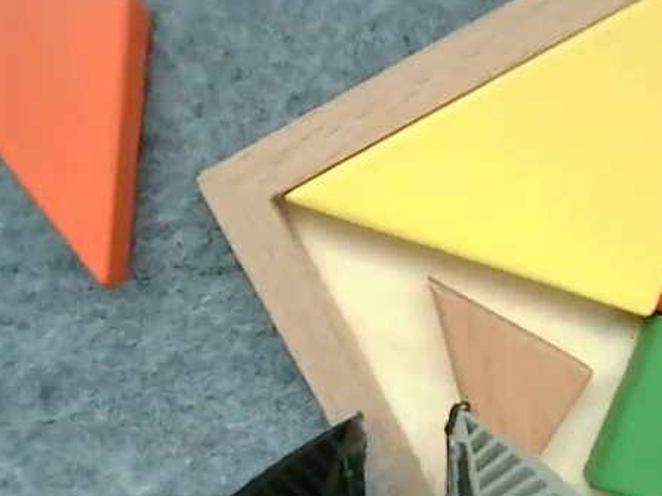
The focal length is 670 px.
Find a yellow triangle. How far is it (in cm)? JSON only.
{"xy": [575, 147], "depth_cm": 11.4}
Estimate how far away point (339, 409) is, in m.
0.127
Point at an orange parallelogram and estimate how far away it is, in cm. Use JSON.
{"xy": [65, 101], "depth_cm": 11.4}
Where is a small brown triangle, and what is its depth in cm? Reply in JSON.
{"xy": [508, 369], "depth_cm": 12.6}
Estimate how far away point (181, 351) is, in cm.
13.4
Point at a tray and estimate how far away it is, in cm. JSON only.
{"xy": [256, 236], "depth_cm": 11.9}
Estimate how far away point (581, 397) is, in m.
0.132
